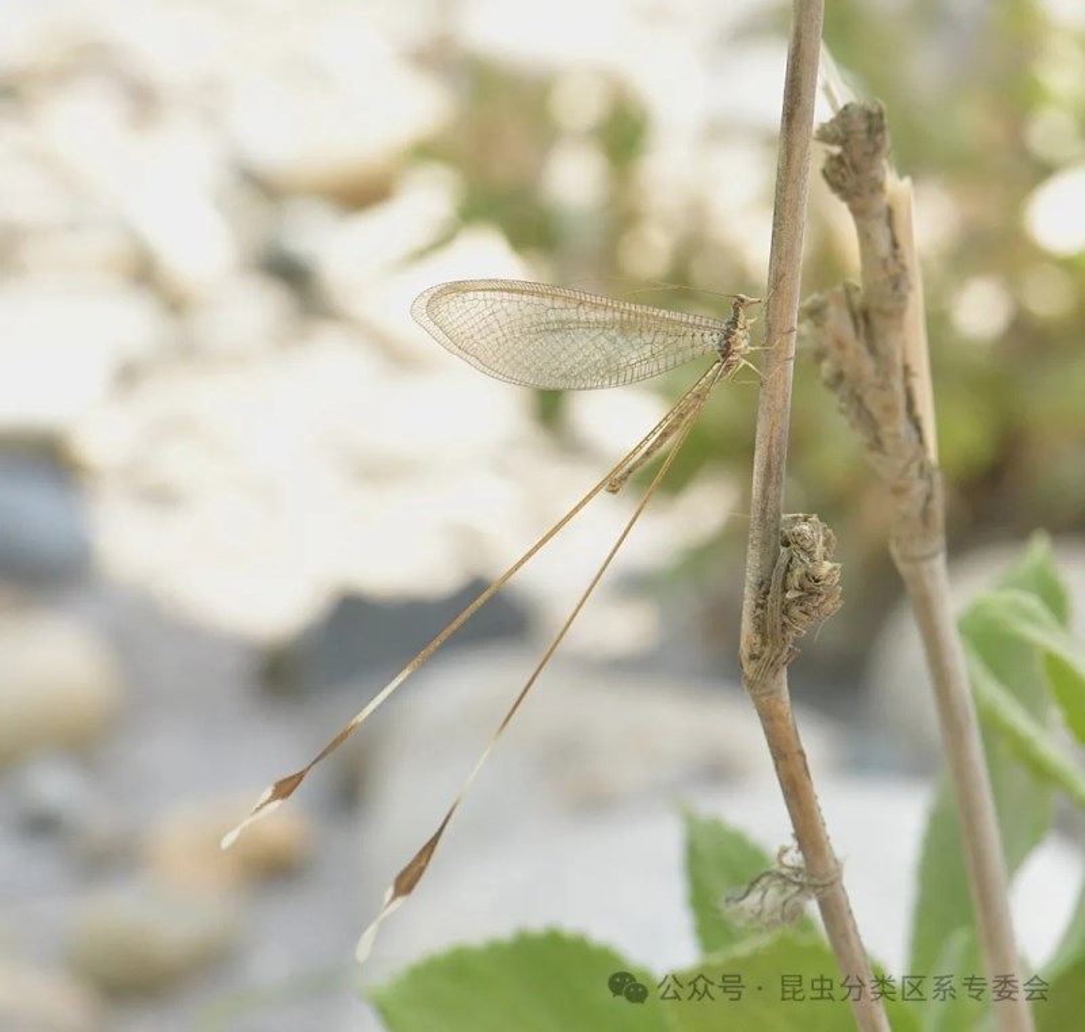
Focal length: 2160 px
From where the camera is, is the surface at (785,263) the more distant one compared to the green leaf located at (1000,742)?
No.

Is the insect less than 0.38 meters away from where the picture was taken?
Yes.

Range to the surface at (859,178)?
Along the camera's viewing axis, the surface at (859,178) is 0.162 meters out.

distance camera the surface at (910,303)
The distance from the camera to the surface at (910,303) is 0.167 meters.

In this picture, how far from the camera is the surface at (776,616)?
The camera depth at the surface at (776,616) is 0.158 meters.

